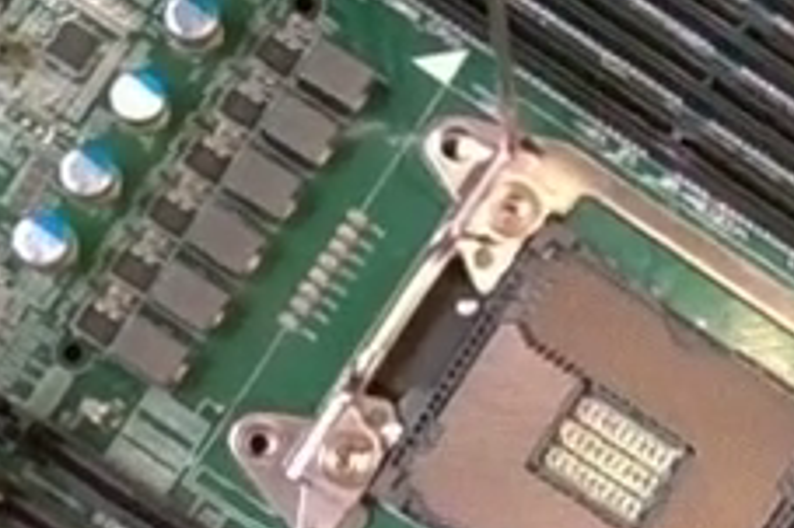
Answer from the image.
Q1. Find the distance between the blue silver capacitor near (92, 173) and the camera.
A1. 20.9 cm.

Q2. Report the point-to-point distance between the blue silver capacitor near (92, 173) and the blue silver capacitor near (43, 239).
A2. 1.3 cm.

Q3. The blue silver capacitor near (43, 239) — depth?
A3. 20.8 cm.

